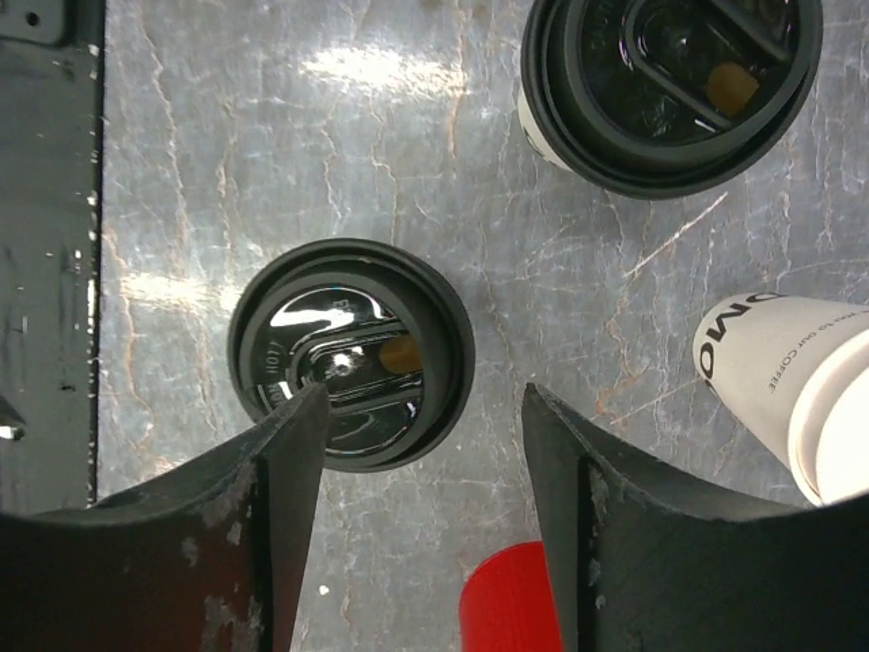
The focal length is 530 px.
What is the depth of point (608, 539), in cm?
7.6
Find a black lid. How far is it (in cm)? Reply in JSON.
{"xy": [350, 315], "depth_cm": 17.6}
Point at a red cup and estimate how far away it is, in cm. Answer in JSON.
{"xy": [505, 607], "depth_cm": 29.8}
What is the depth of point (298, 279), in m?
0.174
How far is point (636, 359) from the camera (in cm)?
30.8
